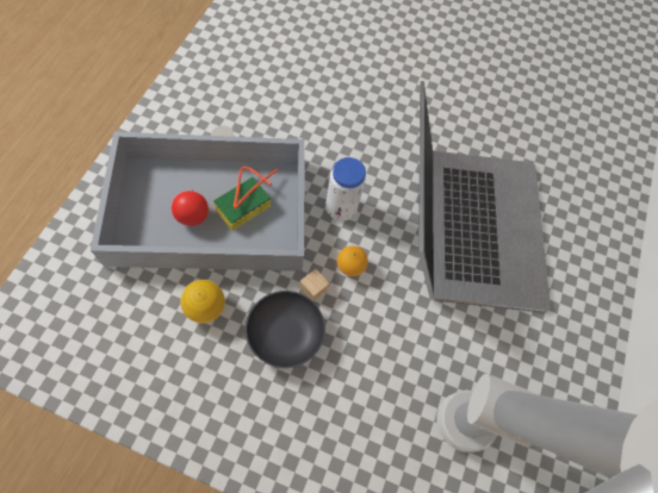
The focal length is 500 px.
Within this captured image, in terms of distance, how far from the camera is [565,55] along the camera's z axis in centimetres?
129.4

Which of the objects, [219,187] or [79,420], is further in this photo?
[219,187]

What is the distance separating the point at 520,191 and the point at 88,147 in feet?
5.213

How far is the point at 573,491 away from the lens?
855mm

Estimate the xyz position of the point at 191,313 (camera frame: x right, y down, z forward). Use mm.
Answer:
(-241, 118, 867)

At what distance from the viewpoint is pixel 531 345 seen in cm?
95.8

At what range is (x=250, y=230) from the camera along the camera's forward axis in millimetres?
1005

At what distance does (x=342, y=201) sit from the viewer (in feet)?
3.149

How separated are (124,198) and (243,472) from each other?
22.78 inches

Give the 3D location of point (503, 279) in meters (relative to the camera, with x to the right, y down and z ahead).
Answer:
(0.347, 0.065, 0.999)

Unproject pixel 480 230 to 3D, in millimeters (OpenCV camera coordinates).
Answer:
(315, -33, 1040)

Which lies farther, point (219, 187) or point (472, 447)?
point (219, 187)

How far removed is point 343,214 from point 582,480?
25.06 inches

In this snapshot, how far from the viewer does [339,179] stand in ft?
2.987

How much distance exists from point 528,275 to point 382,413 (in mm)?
408

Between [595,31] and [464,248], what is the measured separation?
784 mm

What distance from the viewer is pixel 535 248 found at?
1.035 meters

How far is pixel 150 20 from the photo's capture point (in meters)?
2.206

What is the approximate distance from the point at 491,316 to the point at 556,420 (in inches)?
18.93

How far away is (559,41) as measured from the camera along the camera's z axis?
51.72 inches
